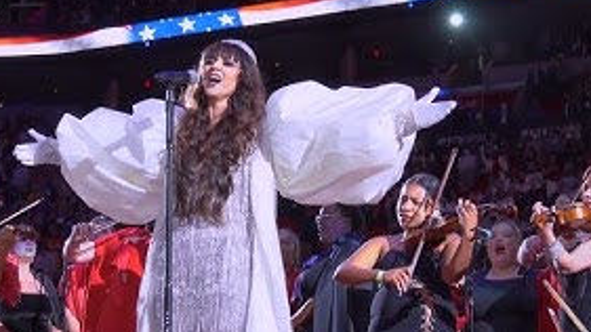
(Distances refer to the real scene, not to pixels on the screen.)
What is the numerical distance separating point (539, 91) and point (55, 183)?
867 cm

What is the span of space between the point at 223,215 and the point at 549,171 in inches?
556

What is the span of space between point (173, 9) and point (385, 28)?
398 centimetres

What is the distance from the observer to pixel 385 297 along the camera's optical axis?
6085 mm

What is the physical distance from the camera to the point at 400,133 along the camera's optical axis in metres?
4.98

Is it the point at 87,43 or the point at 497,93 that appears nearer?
the point at 497,93

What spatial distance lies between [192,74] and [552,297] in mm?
1870

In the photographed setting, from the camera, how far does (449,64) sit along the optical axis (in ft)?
81.4

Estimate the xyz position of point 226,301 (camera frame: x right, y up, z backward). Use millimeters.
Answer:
(-245, -479, -5039)

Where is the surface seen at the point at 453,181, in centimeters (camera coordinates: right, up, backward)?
(218, -22, -1980)

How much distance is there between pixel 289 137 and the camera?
507 cm

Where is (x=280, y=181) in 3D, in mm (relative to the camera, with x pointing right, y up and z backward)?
(-53, -57, -5145)

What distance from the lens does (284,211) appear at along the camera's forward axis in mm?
18460

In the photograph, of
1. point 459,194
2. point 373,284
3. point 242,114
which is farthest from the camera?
point 459,194

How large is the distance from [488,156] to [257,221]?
15323 mm

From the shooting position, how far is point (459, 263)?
589 centimetres

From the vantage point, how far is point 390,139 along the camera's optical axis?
4917 mm

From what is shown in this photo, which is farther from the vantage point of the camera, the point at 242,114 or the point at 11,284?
the point at 11,284

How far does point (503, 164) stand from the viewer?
62.5 ft

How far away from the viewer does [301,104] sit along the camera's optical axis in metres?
5.12

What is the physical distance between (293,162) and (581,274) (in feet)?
4.75

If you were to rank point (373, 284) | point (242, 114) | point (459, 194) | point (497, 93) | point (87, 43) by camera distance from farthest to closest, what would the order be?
point (87, 43) > point (497, 93) > point (459, 194) > point (373, 284) > point (242, 114)

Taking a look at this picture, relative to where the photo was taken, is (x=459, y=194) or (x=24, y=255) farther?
(x=459, y=194)
